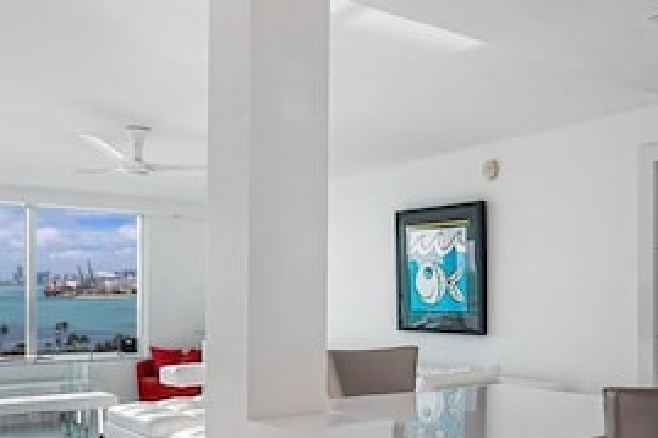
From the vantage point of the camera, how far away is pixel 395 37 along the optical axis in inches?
150

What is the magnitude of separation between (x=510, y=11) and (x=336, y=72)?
5.16 ft

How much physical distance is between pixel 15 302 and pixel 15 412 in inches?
115

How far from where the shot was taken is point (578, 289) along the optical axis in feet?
17.6

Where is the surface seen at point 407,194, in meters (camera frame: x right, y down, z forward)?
(0.75, -0.21, 7.19)

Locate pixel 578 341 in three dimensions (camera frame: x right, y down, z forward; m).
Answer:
(1.80, 0.88, 5.29)

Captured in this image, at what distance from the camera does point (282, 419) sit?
6.62 ft

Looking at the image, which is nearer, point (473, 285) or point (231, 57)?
point (231, 57)

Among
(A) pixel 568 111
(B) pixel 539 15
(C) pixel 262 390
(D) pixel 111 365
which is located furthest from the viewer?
(D) pixel 111 365

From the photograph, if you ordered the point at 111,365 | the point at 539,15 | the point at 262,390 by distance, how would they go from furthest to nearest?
the point at 111,365, the point at 539,15, the point at 262,390

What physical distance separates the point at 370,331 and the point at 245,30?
18.5ft

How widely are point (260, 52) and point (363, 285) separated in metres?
5.70

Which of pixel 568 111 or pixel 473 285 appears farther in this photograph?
pixel 473 285

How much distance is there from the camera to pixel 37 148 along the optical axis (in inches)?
261

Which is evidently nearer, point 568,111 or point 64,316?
point 568,111

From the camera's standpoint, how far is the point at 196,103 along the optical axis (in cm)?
518

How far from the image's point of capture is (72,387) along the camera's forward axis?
727cm

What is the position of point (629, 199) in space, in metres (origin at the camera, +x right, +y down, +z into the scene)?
(2.04, -0.13, 5.05)

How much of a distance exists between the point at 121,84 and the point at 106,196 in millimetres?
4442

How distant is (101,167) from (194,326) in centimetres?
315

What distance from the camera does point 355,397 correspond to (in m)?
2.61

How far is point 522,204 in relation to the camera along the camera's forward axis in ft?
19.3

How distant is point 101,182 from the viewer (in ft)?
27.8
